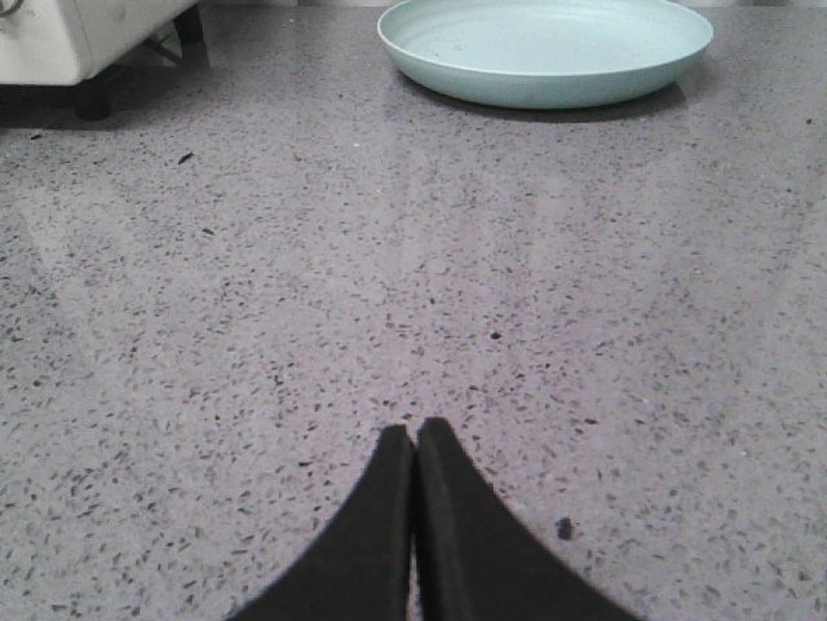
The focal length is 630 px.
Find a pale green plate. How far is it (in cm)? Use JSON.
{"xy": [543, 51], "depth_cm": 42.9}
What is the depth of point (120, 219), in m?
0.270
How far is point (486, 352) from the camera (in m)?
0.202
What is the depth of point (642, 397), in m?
0.186
